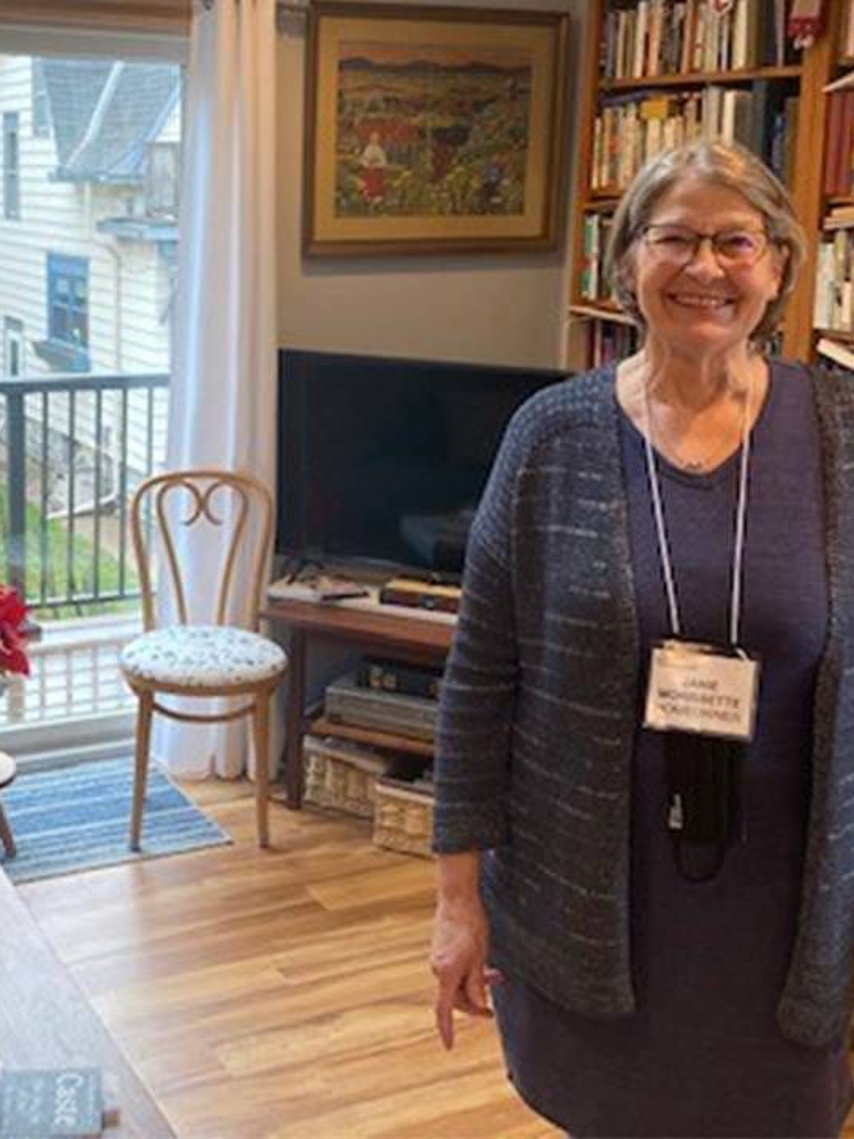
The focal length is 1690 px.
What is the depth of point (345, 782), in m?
4.285
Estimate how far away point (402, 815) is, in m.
4.086
